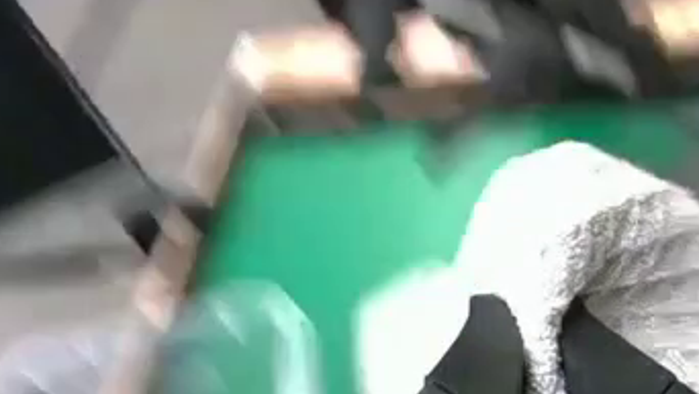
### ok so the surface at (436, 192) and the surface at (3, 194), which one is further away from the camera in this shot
the surface at (3, 194)

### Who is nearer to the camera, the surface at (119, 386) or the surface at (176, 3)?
the surface at (119, 386)

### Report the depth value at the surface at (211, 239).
68.4 cm

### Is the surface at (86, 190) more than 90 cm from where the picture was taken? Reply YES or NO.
YES

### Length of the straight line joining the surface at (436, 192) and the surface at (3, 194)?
171.6 cm

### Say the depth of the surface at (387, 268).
59.7 cm

